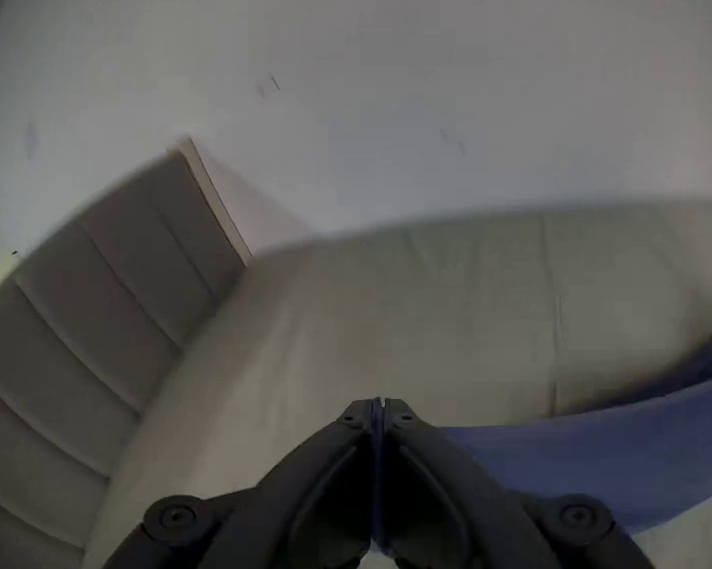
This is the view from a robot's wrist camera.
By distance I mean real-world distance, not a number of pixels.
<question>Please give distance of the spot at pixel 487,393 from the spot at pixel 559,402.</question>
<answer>7.3cm</answer>
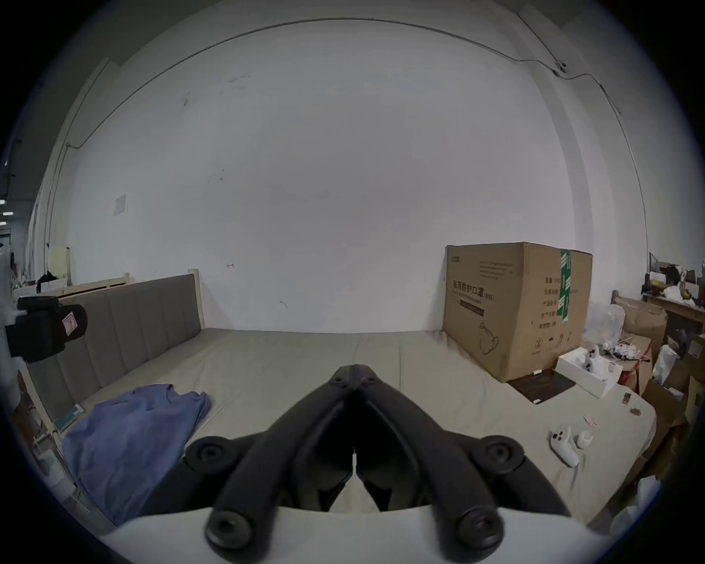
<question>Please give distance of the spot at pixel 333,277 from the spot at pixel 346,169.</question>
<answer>59.9cm</answer>
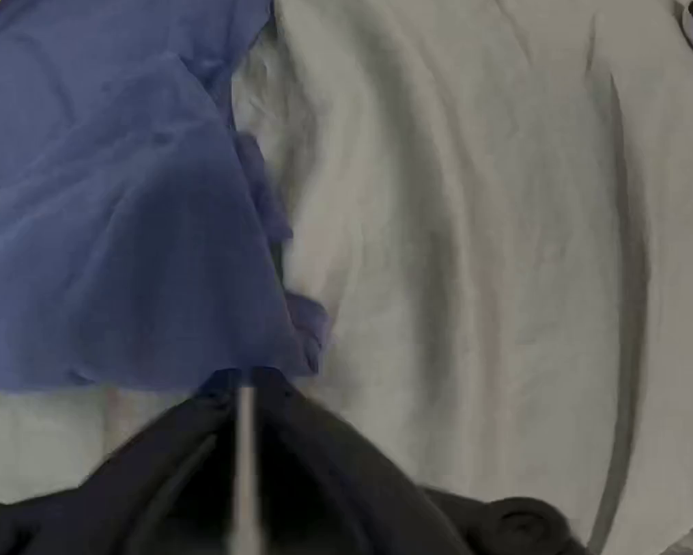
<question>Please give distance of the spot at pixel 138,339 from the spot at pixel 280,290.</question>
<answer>6.1cm</answer>
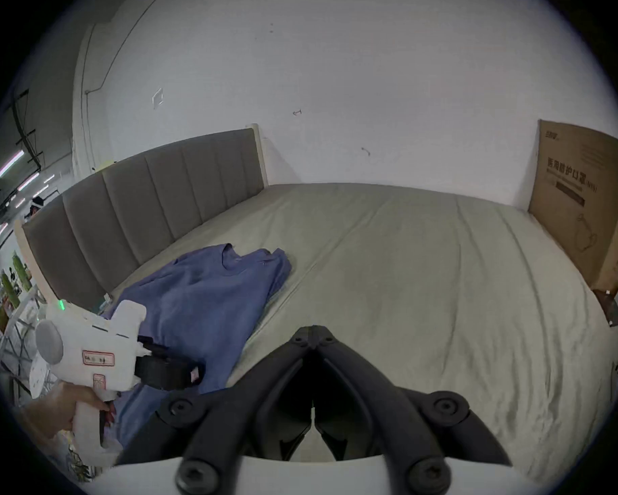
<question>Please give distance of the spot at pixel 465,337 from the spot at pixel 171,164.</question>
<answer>91.0cm</answer>
